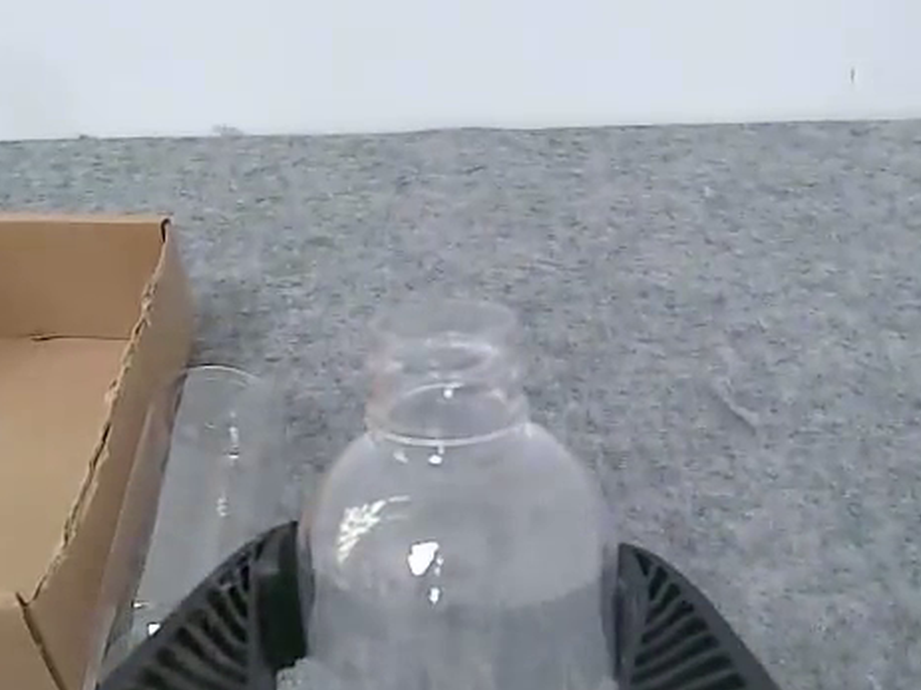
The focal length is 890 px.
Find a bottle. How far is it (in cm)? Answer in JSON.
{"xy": [456, 547], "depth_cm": 11.9}
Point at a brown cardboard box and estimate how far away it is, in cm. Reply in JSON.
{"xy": [32, 333], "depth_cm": 33.5}
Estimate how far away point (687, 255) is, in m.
0.411
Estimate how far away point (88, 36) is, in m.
0.430
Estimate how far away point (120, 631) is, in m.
0.246
